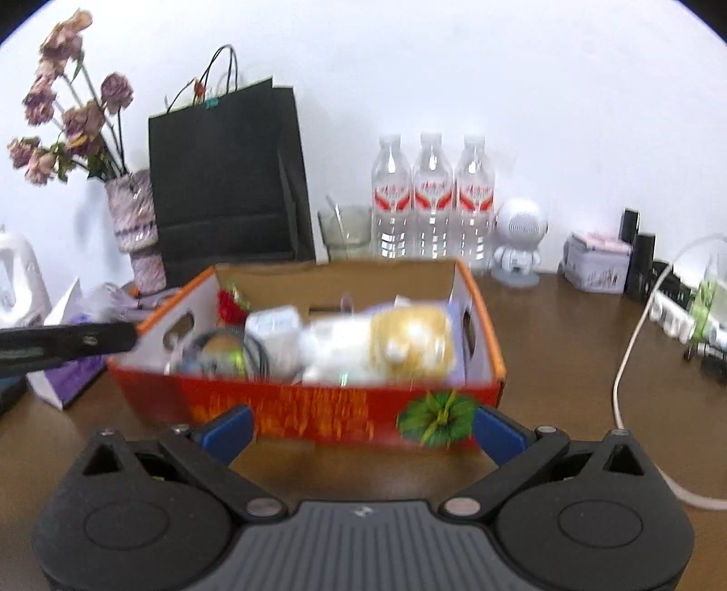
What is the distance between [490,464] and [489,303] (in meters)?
0.269

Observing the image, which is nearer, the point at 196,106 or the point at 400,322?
the point at 400,322

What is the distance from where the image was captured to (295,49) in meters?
0.408

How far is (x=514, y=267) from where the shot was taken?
49.7 centimetres

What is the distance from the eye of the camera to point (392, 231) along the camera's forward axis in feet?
1.660

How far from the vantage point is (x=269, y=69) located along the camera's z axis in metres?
0.431

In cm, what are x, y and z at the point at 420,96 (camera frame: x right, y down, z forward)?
(8.6, -35.9, 43.1)

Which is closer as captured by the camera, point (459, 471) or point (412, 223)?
point (459, 471)

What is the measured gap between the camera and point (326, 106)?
0.461 meters

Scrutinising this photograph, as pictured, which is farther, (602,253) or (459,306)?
(602,253)

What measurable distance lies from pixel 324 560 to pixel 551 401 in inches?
11.48

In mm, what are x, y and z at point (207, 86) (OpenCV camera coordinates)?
(-286, -437, 446)

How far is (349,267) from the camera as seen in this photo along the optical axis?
0.403 m

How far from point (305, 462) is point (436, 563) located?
215mm

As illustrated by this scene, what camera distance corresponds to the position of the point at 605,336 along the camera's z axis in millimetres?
351

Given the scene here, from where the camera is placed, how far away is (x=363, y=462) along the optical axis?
0.779 feet

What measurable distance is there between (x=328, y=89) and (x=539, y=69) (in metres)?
0.345
